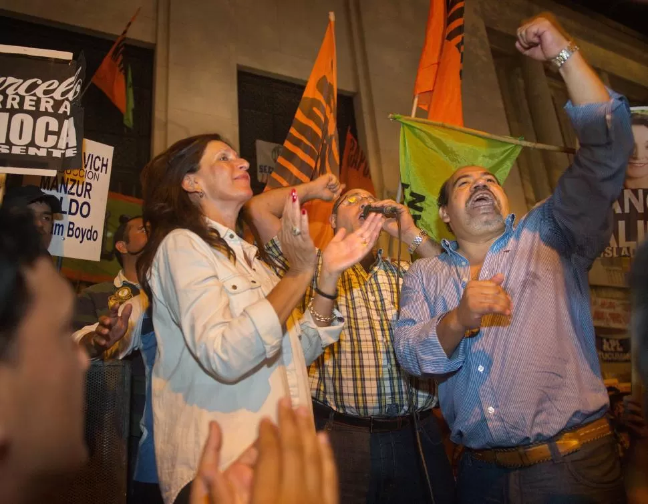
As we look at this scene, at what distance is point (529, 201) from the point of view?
29.2 ft

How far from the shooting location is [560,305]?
2.13 m

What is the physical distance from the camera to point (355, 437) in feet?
8.26

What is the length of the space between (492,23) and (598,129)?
810cm

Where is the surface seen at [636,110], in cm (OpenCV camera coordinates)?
(198, -89, 338)

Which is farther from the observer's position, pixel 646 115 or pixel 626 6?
pixel 626 6

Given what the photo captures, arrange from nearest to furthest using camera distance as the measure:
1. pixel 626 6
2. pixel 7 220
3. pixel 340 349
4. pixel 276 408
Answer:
pixel 7 220
pixel 276 408
pixel 340 349
pixel 626 6

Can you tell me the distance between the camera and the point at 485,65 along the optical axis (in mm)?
8328

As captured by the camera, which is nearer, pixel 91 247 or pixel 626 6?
pixel 91 247

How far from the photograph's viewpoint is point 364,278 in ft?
9.95

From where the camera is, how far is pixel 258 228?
3125 mm

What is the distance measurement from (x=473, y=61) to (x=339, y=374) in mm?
6975

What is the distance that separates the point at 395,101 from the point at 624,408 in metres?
5.46

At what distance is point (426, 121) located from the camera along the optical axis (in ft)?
12.9

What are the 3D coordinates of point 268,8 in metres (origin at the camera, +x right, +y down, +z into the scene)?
(-0.72, -3.17, 6.95)

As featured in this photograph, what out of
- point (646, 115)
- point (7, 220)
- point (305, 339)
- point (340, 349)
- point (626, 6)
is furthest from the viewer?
point (626, 6)

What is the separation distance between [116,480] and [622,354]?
8.09 meters

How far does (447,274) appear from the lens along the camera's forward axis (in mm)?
2438

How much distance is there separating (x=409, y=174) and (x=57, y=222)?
2475mm

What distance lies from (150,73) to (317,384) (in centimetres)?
495

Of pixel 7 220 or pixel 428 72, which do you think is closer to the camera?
pixel 7 220

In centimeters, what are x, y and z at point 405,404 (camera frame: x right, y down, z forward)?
(40, 75, 261)

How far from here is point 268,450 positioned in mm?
666
